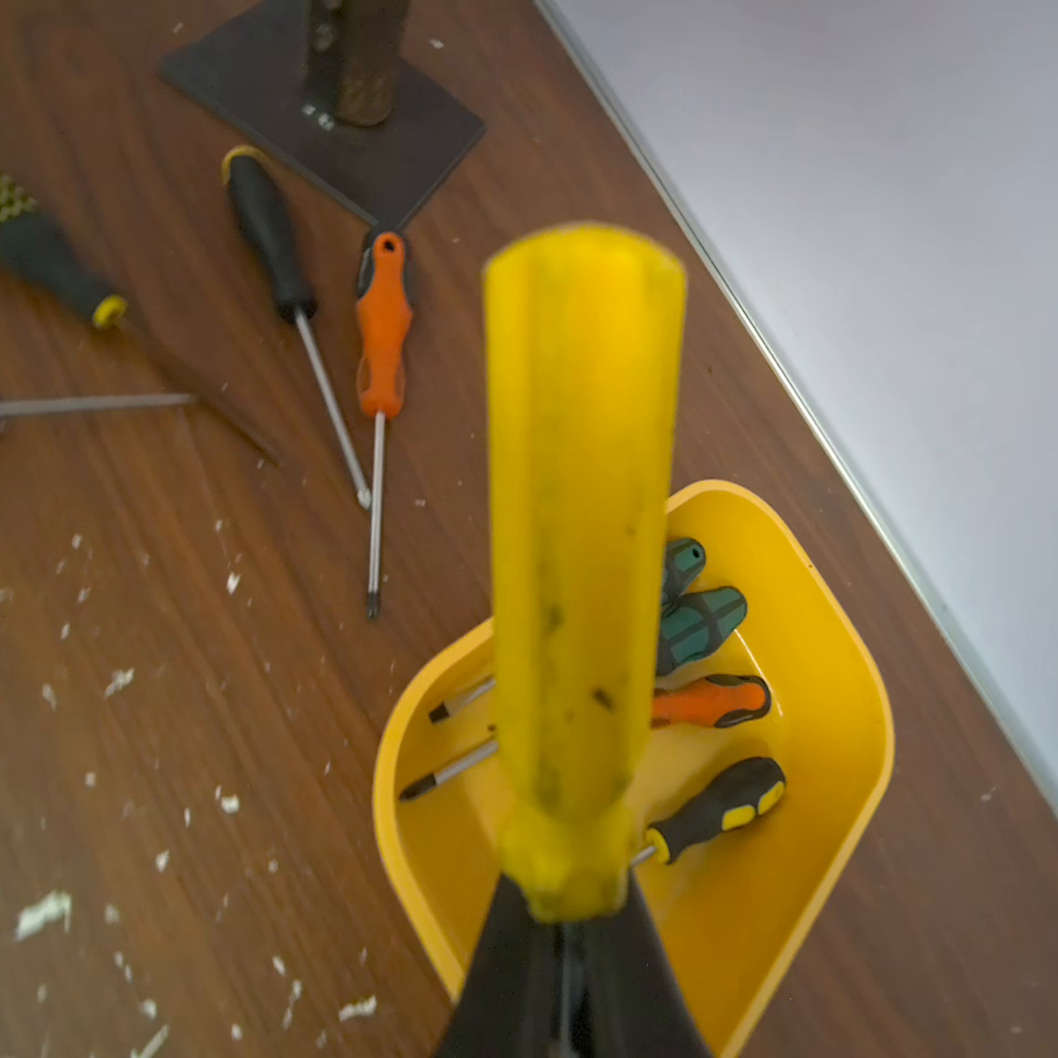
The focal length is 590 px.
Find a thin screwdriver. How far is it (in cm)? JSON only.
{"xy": [257, 204], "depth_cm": 31.0}
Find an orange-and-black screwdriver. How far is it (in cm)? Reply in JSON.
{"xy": [381, 306], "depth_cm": 31.9}
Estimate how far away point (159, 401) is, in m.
0.28
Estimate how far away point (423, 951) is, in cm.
23.7
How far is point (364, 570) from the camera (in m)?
0.29
